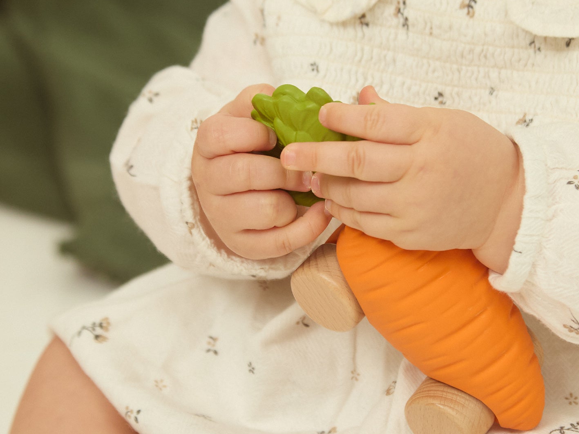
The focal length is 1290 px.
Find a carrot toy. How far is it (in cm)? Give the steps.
Location: (417, 310)
Edge pixels: (252, 100), (515, 428)
Size in pixels = sqrt((515 - 252)^2 + (428 - 100)^2) = 420 px
Real size ≈ 14.3 cm
Distance = focal length * real size / size in pixels = 1290 * 14.3 / 420 = 43.9 cm
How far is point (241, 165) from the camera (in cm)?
44.5
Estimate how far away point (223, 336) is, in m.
0.533
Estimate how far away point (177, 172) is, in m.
0.489
